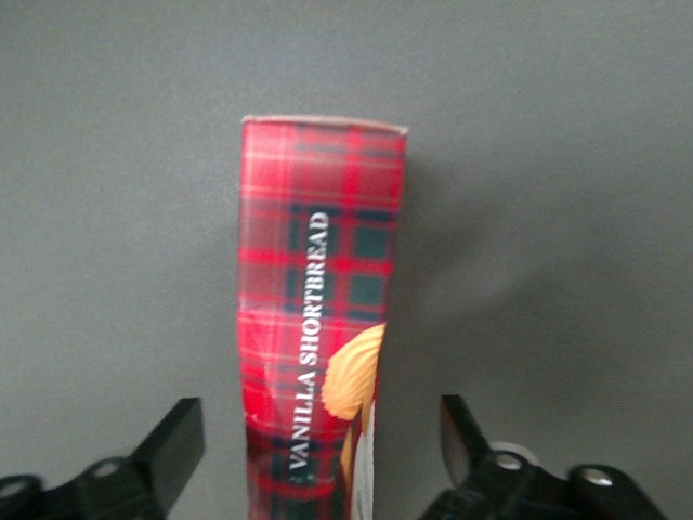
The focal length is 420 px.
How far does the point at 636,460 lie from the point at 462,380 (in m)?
0.103

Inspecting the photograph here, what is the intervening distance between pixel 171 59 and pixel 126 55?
22 millimetres

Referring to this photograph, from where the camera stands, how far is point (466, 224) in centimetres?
20.2

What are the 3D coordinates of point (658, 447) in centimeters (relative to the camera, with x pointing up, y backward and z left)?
(-9.5, -21.9, -16.2)

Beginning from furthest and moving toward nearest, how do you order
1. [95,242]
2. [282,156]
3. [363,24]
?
[95,242] → [363,24] → [282,156]

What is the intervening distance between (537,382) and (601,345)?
37 mm

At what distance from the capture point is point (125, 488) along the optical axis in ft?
0.319

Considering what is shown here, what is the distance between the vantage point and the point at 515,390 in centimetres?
21.6

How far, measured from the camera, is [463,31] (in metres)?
0.187

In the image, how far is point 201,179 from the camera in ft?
0.667

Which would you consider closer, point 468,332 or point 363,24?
point 363,24

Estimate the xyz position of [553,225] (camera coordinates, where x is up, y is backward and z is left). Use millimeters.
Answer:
(19, -200, -98)

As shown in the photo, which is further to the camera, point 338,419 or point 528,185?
point 528,185

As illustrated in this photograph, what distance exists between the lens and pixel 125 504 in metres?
0.087

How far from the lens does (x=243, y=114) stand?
0.646ft

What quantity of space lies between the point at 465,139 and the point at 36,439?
280 mm

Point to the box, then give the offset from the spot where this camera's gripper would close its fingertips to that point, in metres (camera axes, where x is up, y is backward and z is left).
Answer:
(313, 325), offset (0.037, 0.058, -0.003)

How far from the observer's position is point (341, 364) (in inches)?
4.22
